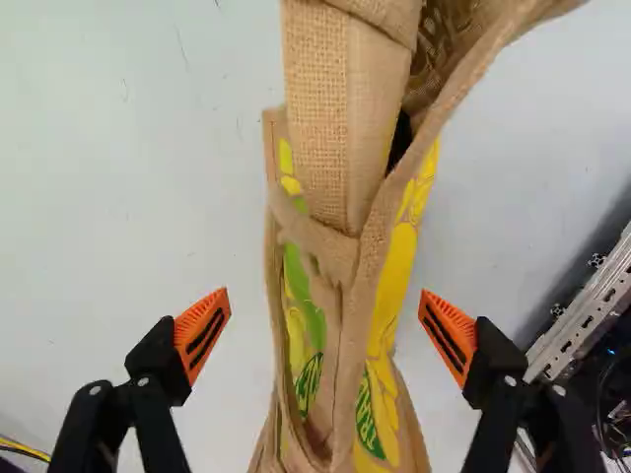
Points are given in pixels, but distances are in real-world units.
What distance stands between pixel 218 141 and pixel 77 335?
0.487m

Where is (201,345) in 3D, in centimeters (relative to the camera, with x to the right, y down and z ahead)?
(-7.2, 5.8, 13.7)

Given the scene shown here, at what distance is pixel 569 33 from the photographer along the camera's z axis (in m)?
0.279

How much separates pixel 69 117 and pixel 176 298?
0.307 m

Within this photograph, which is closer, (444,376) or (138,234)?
(138,234)

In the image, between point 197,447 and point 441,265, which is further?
point 197,447

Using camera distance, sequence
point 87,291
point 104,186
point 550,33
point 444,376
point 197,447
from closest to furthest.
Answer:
point 550,33 → point 104,186 → point 87,291 → point 444,376 → point 197,447

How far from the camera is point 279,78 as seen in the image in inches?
11.98

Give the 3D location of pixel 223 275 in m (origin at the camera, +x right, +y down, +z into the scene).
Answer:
(-0.174, 0.051, 0.403)

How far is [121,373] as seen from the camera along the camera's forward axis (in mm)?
487

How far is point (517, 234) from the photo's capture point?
1.237ft

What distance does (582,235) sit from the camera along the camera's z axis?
14.84 inches

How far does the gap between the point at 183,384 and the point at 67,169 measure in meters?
0.428

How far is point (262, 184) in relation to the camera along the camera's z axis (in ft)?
1.152

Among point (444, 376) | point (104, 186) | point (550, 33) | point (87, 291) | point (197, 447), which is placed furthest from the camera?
point (197, 447)

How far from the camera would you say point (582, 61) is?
0.947ft

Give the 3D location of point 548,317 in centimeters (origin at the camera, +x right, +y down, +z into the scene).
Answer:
(41.9, 13.6, 43.6)

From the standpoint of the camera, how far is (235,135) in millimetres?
326

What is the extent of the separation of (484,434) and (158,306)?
1.639 feet

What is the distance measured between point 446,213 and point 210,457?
2.575 ft

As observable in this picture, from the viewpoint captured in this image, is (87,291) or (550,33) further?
(87,291)

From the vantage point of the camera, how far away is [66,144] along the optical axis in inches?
13.00

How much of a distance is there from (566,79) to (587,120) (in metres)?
0.066
